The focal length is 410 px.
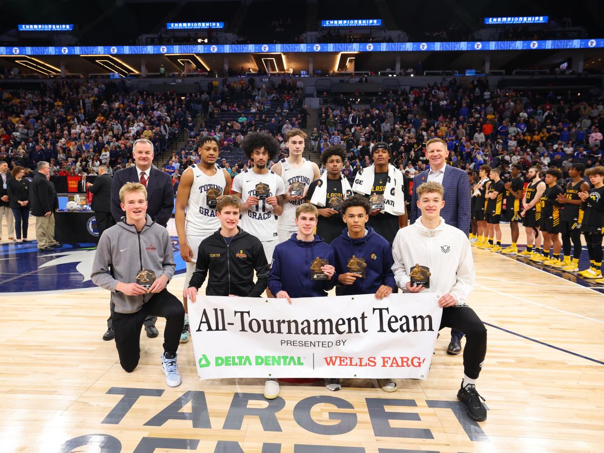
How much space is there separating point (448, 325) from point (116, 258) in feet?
9.04

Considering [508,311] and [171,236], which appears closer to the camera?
[508,311]

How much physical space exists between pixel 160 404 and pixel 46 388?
38.2 inches

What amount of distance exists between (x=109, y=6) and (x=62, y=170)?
86.9 feet

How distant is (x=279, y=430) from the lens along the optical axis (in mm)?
2636

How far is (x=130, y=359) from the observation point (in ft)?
11.0

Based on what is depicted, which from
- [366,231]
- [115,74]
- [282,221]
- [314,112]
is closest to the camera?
[366,231]

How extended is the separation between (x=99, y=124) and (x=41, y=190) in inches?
585

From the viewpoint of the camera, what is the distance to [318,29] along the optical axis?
32.0 metres

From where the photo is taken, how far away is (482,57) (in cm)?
2965

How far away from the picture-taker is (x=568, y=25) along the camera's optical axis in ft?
95.2

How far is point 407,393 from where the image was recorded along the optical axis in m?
3.16

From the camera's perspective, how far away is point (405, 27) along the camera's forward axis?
3206cm

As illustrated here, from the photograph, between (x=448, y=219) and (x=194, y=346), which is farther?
(x=448, y=219)

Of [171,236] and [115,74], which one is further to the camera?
[115,74]

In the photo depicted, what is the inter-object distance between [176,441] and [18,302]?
13.0 feet

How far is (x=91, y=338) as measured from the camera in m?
4.10

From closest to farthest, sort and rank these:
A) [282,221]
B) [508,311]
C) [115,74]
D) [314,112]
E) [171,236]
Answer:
[282,221] < [508,311] < [171,236] < [314,112] < [115,74]

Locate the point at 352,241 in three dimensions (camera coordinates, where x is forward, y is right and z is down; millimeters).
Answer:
(3443, 429, 128)

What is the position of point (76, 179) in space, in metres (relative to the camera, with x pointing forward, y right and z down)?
(15.43, -8.73, -1.79)

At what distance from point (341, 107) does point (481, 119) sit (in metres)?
7.47

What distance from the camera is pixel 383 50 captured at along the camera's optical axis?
2733 centimetres

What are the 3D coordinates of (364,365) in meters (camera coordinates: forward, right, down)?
(3.18, 0.49, 1.08)
